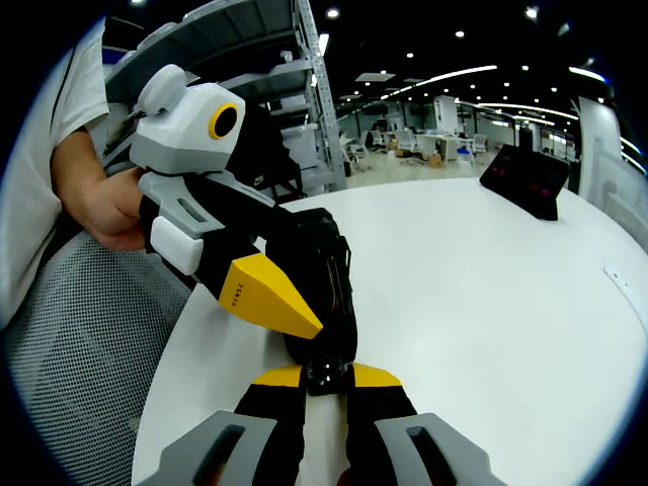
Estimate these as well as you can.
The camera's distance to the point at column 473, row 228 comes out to 25.0 cm.
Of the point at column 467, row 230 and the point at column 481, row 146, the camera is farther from the point at column 481, row 146.
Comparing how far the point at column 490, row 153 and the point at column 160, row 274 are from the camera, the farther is the point at column 490, row 153.
